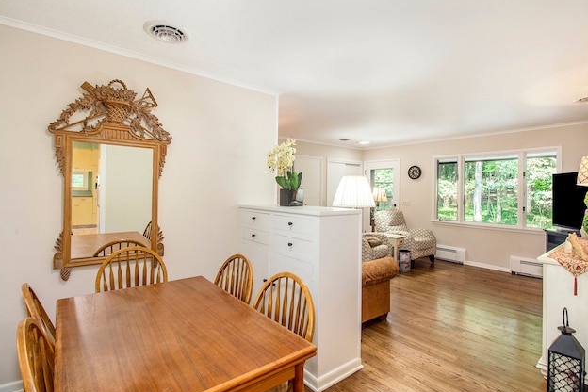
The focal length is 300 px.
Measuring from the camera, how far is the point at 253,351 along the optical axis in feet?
3.72

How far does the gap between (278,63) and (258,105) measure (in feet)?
2.20

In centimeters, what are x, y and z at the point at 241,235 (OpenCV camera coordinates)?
(-52, 39, 295)

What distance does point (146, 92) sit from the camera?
242 cm

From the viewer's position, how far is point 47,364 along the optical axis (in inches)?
43.0

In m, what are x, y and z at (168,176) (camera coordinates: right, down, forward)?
(-1.07, -0.16, 2.54)

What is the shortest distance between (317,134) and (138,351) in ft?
16.3

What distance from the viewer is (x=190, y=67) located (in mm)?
2601

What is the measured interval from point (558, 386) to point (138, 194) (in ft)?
10.9

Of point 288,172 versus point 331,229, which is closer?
point 331,229

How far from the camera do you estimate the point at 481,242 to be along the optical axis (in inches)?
216

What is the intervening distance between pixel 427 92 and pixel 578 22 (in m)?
1.40

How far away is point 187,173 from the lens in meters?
2.65

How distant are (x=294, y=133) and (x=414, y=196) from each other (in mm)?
2969

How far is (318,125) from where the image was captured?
4924 mm

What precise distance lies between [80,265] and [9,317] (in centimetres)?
48

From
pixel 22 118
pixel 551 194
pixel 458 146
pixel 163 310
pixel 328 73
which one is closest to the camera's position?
pixel 163 310

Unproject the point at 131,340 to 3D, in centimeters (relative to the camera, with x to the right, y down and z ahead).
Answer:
(-65, 58, 120)

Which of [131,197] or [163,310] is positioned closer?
[163,310]

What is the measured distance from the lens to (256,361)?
1.06 m

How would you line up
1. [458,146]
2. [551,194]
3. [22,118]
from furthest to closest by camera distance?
[458,146], [551,194], [22,118]

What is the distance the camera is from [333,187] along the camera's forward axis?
6832 millimetres

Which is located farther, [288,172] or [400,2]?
[288,172]
